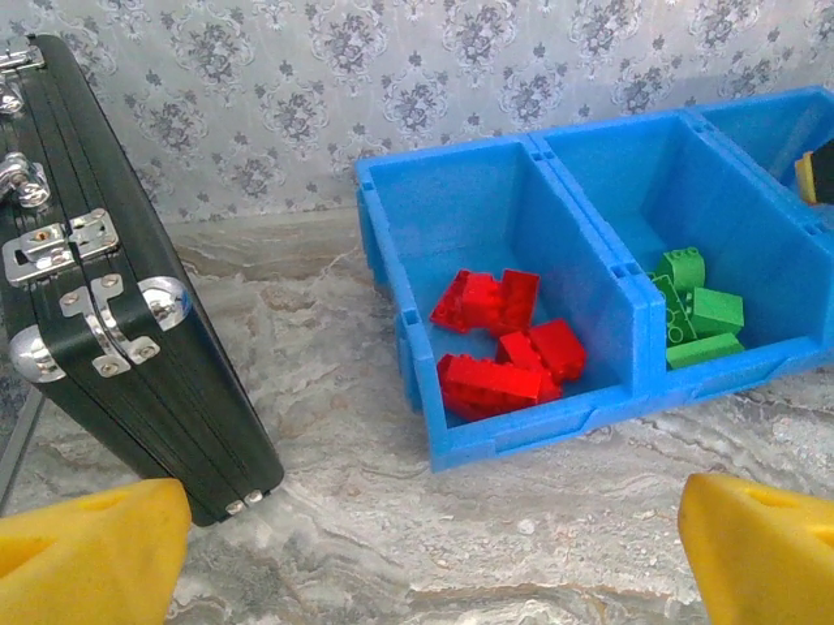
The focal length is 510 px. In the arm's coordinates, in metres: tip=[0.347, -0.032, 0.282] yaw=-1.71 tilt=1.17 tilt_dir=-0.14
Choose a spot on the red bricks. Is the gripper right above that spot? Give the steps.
Red bricks: at (502, 352)
Going straight down, the gripper lands: below the picture
Error right in the picture ≈ 0.055 m
Error up in the picture ≈ 0.207 m
Picture right, in the arm's axes = (cos(yaw), sin(yaw)) = (cos(-1.71), sin(-1.71)) = (-0.139, -0.990)
Picture up, in the arm's axes = (-sin(yaw), cos(yaw)) = (0.990, -0.139)
Move = error right * picture right + error up * picture up = 0.055 * (-0.139, -0.990) + 0.207 * (0.990, -0.139) = (0.197, -0.083) m
New position = tip + move = (0.347, -0.032) + (0.197, -0.083) = (0.544, -0.115) m
Length of the move = sqrt(0.197^2 + (-0.083)^2) = 0.214 m
Lined up (within 0.02 m)? 0.214 >= 0.02, so no
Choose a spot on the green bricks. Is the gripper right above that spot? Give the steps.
Green bricks: at (691, 313)
Going straight down, the gripper lands: below the picture
Error right in the picture ≈ 0.213 m
Error up in the picture ≈ 0.241 m
Picture right, in the arm's axes = (cos(yaw), sin(yaw)) = (cos(-1.71), sin(-1.71)) = (-0.139, -0.990)
Picture up, in the arm's axes = (-sin(yaw), cos(yaw)) = (0.990, -0.139)
Move = error right * picture right + error up * picture up = 0.213 * (-0.139, -0.990) + 0.241 * (0.990, -0.139) = (0.209, -0.244) m
New position = tip + move = (0.347, -0.032) + (0.209, -0.244) = (0.556, -0.276) m
Length of the move = sqrt(0.209^2 + (-0.244)^2) = 0.321 m
Lined up (within 0.02 m)? 0.321 >= 0.02, so no
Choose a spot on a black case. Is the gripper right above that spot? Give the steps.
Black case: at (117, 287)
Going straight down, the gripper lands: below the picture
Error right in the picture ≈ -0.120 m
Error up in the picture ≈ 0.100 m
Picture right, in the arm's axes = (cos(yaw), sin(yaw)) = (cos(-1.71), sin(-1.71)) = (-0.139, -0.990)
Picture up, in the arm's axes = (-sin(yaw), cos(yaw)) = (0.990, -0.139)
Move = error right * picture right + error up * picture up = -0.120 * (-0.139, -0.990) + 0.100 * (0.990, -0.139) = (0.116, 0.105) m
New position = tip + move = (0.347, -0.032) + (0.116, 0.105) = (0.463, 0.073) m
Length of the move = sqrt(0.116^2 + 0.105^2) = 0.156 m
Lined up (within 0.02 m)? 0.156 >= 0.02, so no
